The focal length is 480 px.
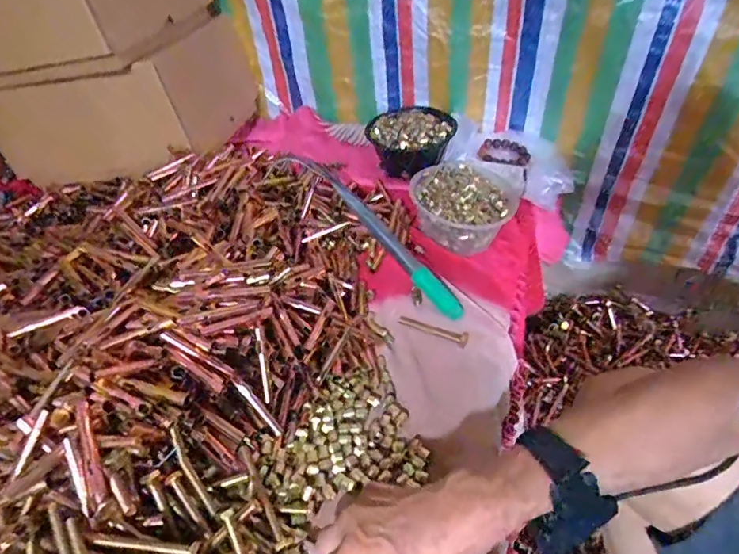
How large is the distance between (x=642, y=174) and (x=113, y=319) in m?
0.918

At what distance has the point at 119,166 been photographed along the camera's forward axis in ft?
2.784

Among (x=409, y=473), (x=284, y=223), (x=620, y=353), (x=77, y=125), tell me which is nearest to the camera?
(x=409, y=473)

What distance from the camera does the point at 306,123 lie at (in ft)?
3.301

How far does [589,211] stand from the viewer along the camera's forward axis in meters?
0.991

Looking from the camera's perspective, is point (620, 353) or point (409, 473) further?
point (620, 353)

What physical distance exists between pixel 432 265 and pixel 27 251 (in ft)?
1.949

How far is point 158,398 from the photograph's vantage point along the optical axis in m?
0.445

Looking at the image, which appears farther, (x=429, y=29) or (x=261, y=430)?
(x=429, y=29)

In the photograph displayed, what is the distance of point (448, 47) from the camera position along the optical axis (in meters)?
0.873

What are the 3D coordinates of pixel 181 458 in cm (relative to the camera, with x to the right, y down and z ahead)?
(-17.4, 16.8, 44.4)

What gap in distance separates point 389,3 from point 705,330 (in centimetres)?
99.6

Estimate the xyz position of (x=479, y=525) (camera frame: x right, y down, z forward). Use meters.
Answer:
(0.081, 0.182, 0.354)

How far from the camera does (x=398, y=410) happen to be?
0.540 m

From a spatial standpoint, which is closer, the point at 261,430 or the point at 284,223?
the point at 261,430

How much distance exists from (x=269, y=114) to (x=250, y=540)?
34.58 inches

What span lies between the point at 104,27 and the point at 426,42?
521mm

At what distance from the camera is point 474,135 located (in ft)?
3.084

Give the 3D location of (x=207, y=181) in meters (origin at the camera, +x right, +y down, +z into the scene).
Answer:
(-0.248, -0.146, 0.733)

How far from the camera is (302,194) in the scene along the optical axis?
0.754 metres

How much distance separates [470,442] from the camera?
510 millimetres

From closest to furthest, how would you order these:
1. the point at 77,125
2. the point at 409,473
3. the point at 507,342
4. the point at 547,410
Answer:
the point at 409,473
the point at 507,342
the point at 77,125
the point at 547,410

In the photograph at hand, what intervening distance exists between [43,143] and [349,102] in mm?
572
